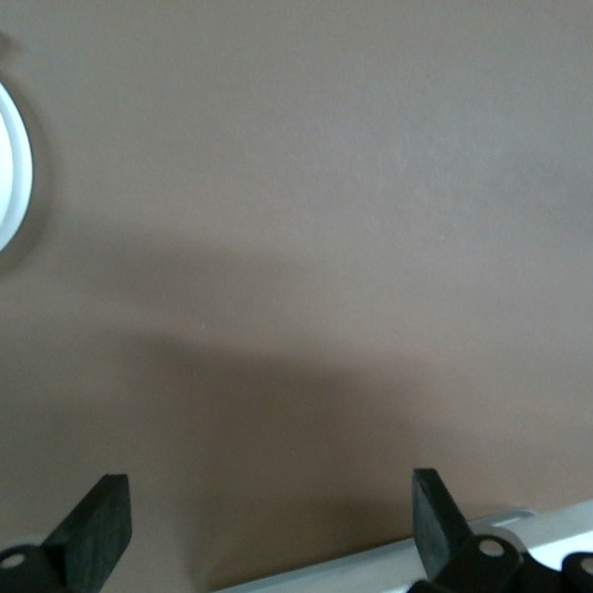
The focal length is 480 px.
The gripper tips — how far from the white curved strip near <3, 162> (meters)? Approx. 0.256 meters
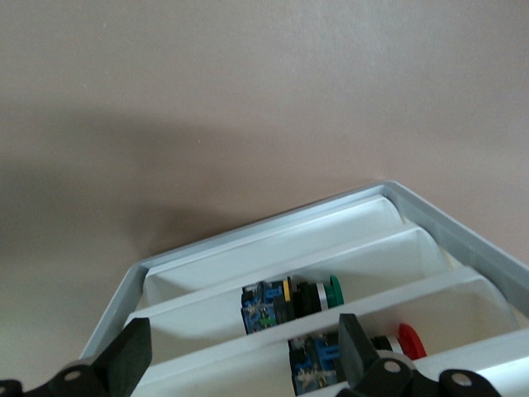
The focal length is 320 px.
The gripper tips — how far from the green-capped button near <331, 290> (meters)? Approx. 0.098 meters
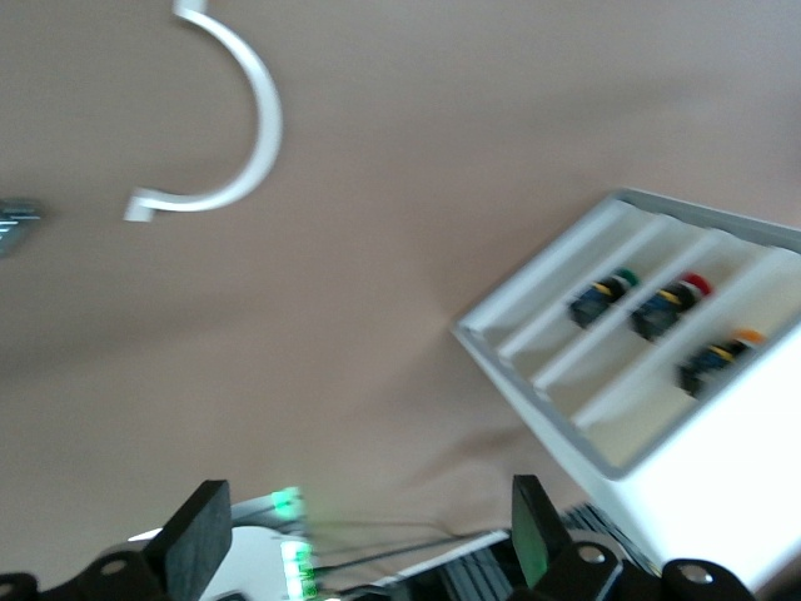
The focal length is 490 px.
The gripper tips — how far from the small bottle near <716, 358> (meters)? Approx. 0.396 meters
